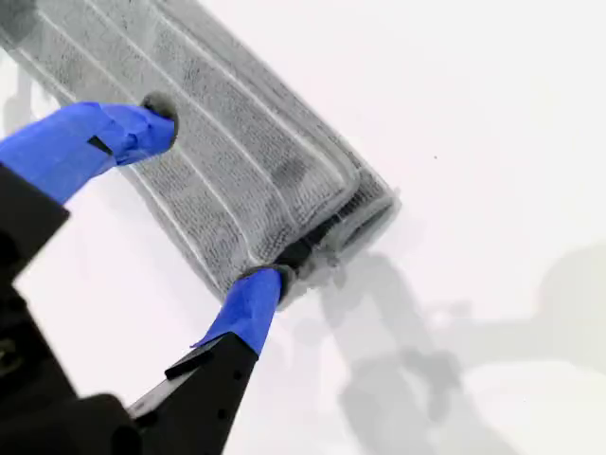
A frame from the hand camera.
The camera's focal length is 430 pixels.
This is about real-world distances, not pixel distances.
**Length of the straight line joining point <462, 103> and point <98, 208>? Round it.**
0.24 meters

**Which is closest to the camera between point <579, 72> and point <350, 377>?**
Point <579, 72>

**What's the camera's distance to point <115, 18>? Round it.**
0.25 meters

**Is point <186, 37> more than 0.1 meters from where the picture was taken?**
Yes

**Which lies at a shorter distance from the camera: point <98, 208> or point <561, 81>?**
Point <561, 81>

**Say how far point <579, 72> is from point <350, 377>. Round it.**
0.16 meters

